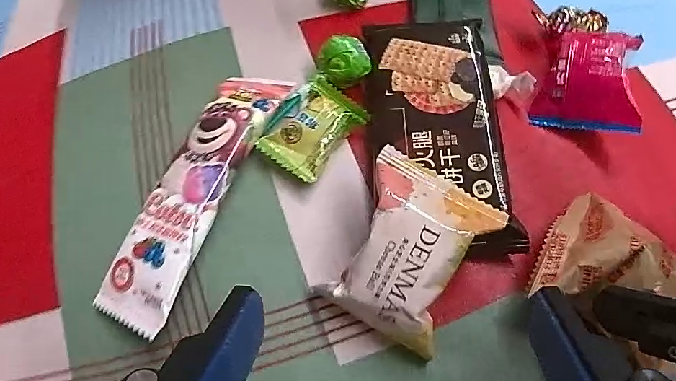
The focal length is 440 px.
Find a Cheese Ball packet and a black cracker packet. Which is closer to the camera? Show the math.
Cheese Ball packet: at (423, 229), depth ≈ 14.2 cm
Black cracker packet: at (427, 85), depth ≈ 19.3 cm
Compare the depths: 14.2 < 19.3
Closer to the camera: Cheese Ball packet
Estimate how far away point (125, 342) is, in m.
0.143
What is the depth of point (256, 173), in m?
0.185
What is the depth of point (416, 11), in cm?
23.5
